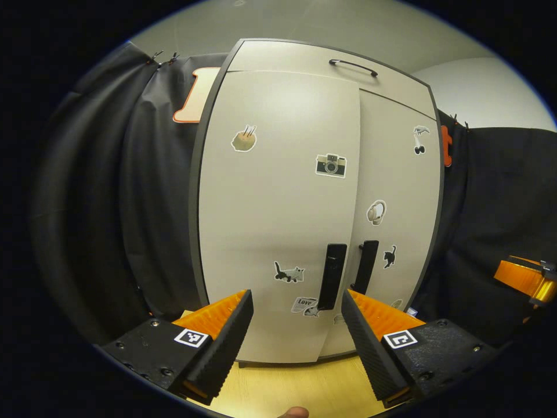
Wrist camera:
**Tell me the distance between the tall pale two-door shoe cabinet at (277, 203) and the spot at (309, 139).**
around 0.127 m

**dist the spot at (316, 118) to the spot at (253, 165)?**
around 0.137 m

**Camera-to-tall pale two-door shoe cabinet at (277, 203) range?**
around 0.287 m

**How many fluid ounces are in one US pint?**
16 fluid ounces

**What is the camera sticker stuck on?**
The left cabinet door

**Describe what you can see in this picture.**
A wide fisheye view shows a tall pale cabinet with dark handles and several stickers on its doors. Black curtains hang on both sides, and a light wood-coloured surface is visible at the bottom. Two black gripper fingers with orange parts and square printed markers reach in from the lower edge.

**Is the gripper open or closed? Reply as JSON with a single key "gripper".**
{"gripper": "open"}

